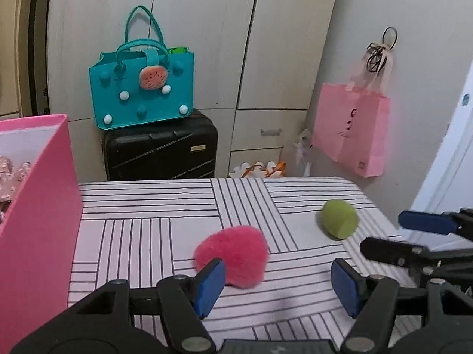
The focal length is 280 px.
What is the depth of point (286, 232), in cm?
30.3
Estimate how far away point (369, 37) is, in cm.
84.2
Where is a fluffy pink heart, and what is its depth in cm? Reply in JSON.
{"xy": [233, 256], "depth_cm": 21.6}
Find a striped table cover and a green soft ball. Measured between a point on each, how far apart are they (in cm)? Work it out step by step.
Striped table cover: at (143, 207), depth ≈ 28.3 cm
Green soft ball: at (339, 219), depth ≈ 29.6 cm
Offset in the image plane ≈ 21.4 cm
Depth offset = 29.6 − 28.3 = 1.3 cm
Distance = √(offset in the image plane² + depth offset²) = √(21.4² + 1.3²) = 21.4 cm
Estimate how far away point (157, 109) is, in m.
0.719
